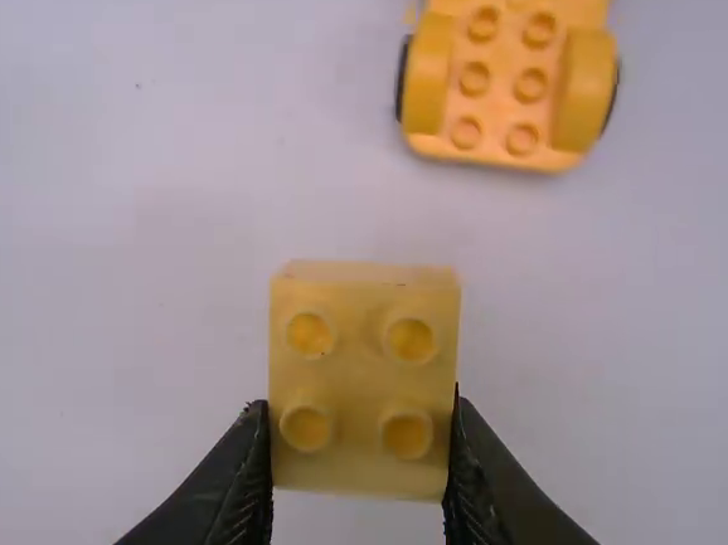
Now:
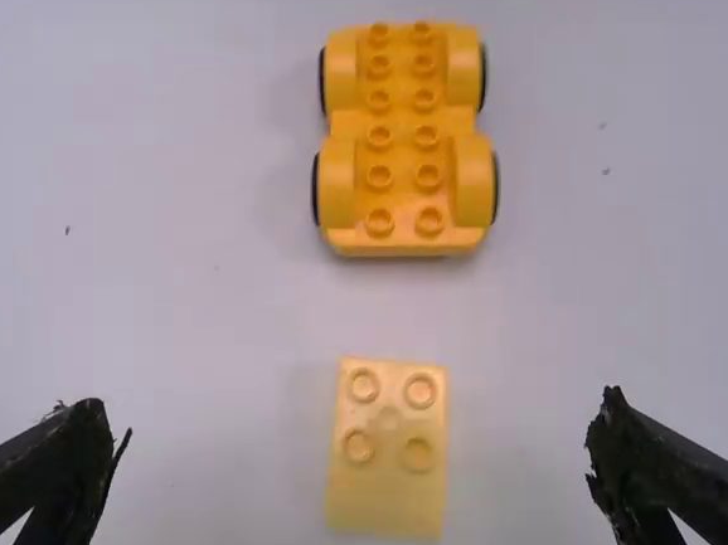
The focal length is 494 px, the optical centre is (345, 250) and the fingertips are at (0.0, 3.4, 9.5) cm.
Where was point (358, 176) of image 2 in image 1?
[451, 73]
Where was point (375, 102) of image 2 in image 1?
out of view
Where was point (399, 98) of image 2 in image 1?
out of view
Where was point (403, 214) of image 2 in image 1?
[495, 126]
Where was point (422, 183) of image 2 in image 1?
[524, 90]
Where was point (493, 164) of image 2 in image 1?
[613, 74]
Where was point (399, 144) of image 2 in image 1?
[507, 34]
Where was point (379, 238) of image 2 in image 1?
[464, 150]
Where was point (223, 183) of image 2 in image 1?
[300, 46]
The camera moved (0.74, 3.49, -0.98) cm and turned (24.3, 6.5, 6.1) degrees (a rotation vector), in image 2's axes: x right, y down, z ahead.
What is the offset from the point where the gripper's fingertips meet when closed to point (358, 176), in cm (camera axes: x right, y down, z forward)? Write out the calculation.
Same point in image 1: (451, 73)
Lens distortion: small
Corrected for the turn = (451, 73) rotated by (-24.3, -6.5, -6.1) degrees = (381, 284)
Disparity in y = 284 - 176 = 108 px
Pixels from centre = 284 - 250 = 34 px
Depth = (focal length * move down - pixels from centre * move ahead) / disparity = (494 * 3.49 - 34 * (-0.98)) / 108 = (1724.06 - (-33.32)) / 108 = 1757.38 / 108 = 16.3 cm
Right of the camera = (x - centre x) * depth / focal length = (358 - 345) * 16.3 / 494 = 0.4 cm
Down from the camera = (y - centre y) * depth / focal length = (176 - 250) * 16.3 / 494 = -2.4 cm
From the fingertips = (right, down, depth) - fingertips = (0.4, -2.4, 16.3) - (0.0, 3.4, 9.5) = (0.4, -5.8, 6.8) cm
Between the fingers? no
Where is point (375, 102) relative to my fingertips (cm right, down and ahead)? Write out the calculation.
Same point in image 1: out of view, so can't triangulate
Depth by eye ~ 17.8 cm
Right of the camera = (x - centre x) * depth / focal length = (375 - 345) * 17.8 / 494 = 1.1 cm
Down from the camera = (y - centre y) * depth / focal length = (102 - 250) * 17.8 / 494 = -5.3 cm
From the fingertips = (right, down, depth) - fingertips = (1.1, -5.3, 17.8) - (0.0, 3.4, 9.5) = (1.1, -8.7, 8.3) cm
Between the fingers? no
